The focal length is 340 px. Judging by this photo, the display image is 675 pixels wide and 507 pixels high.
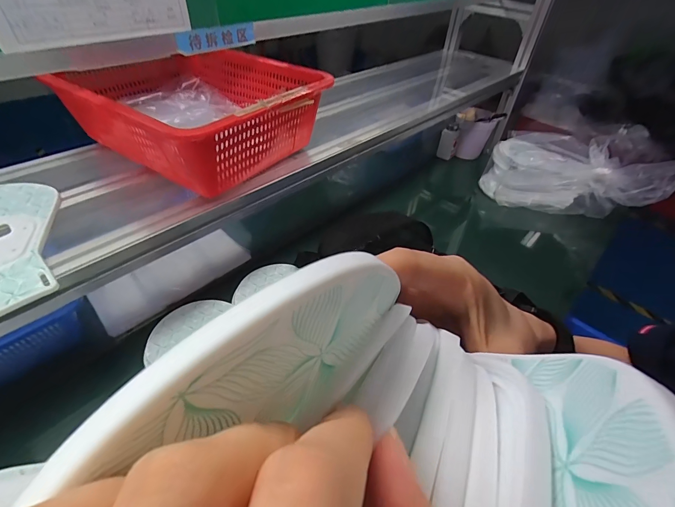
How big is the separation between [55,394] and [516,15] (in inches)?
60.00

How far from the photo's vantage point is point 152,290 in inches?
28.88

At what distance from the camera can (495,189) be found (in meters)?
1.039

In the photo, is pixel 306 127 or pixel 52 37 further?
pixel 306 127

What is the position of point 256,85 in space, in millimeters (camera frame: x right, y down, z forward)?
(-150, -309, 630)

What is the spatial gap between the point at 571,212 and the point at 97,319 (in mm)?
1262

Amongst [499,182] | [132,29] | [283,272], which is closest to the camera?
[132,29]

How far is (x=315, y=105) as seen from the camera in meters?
0.540

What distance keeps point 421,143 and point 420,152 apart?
33 mm

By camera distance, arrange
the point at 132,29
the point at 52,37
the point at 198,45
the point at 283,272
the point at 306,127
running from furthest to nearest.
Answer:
the point at 283,272
the point at 306,127
the point at 198,45
the point at 132,29
the point at 52,37

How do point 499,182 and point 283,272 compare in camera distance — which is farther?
point 499,182

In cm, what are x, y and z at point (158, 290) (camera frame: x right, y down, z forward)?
(-38.4, 8.0, 73.6)

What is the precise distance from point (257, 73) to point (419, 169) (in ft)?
2.605

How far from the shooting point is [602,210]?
40.05 inches

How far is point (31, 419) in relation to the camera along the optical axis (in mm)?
617

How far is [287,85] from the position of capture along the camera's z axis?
1.951 ft

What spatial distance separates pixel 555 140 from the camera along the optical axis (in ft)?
3.589

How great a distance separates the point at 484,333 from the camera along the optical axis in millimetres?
154

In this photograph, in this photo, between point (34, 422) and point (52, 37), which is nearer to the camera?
point (52, 37)

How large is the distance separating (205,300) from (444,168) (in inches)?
39.07

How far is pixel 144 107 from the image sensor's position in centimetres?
62.2

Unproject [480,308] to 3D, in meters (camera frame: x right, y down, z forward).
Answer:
(0.065, 0.025, 0.156)

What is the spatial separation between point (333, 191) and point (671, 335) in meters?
0.965
